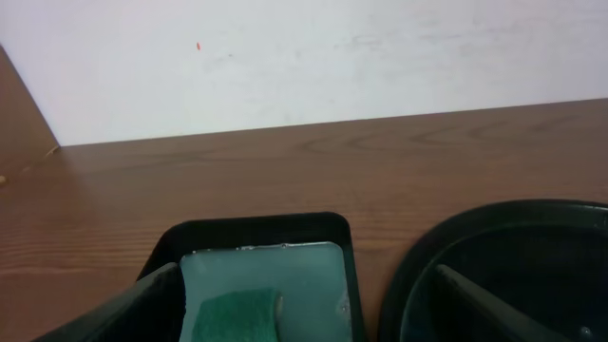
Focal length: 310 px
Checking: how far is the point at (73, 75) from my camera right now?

56.9 cm.

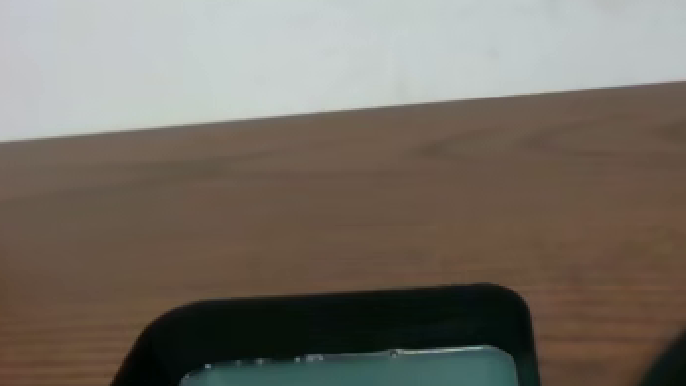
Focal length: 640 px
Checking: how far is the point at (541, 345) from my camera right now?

32.0 cm.

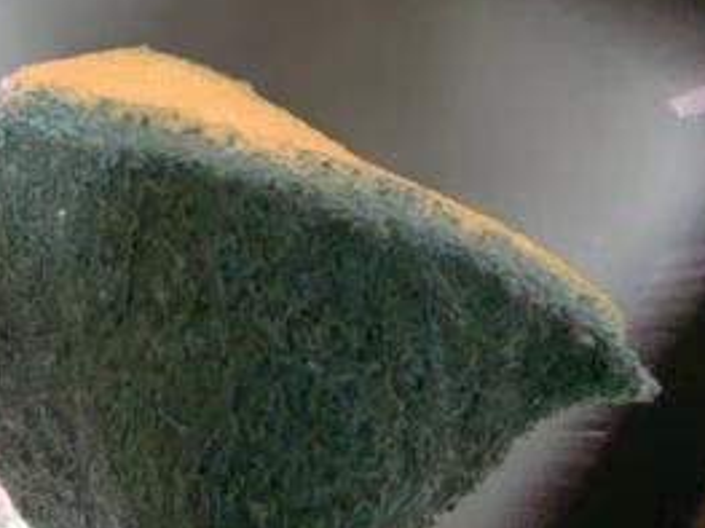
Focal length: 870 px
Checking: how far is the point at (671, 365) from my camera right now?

18.7 cm.

